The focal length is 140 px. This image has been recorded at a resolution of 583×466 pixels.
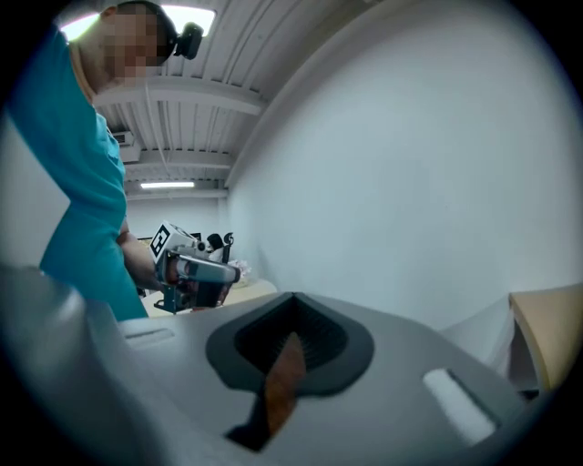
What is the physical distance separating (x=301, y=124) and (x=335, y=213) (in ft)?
2.80

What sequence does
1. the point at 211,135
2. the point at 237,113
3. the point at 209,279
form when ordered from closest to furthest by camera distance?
the point at 209,279
the point at 237,113
the point at 211,135

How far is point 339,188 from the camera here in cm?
84.2

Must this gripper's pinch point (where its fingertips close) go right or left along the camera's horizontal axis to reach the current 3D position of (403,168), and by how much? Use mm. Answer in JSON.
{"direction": "right", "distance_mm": 535}

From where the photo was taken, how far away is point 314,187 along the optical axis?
1015 millimetres

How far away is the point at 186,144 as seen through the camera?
6.271 ft

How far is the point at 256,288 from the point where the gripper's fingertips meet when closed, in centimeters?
83.7

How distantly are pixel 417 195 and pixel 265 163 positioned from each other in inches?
62.64

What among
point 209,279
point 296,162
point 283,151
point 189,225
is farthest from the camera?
point 189,225

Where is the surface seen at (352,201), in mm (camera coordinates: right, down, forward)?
(362, -167, 772)

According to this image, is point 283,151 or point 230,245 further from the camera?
point 230,245

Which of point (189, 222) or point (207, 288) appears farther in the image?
point (189, 222)

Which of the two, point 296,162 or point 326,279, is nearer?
point 326,279

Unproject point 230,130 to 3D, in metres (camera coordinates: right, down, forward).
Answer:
(-1.024, -1.664, 1.911)

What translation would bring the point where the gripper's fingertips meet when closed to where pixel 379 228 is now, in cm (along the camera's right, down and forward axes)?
(46.8, -5.7, 55.2)

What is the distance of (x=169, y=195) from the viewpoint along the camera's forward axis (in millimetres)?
2741

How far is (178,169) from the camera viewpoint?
268.4cm

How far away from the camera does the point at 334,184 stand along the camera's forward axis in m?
0.86

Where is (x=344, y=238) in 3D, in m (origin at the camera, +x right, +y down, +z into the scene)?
(0.335, 0.059, 0.843)

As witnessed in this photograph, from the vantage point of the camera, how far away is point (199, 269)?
0.632ft

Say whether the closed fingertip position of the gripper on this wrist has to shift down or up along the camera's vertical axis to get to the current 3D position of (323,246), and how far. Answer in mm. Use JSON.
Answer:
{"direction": "down", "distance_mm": 69}

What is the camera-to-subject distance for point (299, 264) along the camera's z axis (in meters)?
1.24

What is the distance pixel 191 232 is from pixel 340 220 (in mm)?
4257

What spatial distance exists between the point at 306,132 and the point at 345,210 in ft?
2.45

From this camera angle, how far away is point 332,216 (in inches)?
35.61

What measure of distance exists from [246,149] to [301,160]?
4.527 ft

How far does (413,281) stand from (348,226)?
0.47 meters
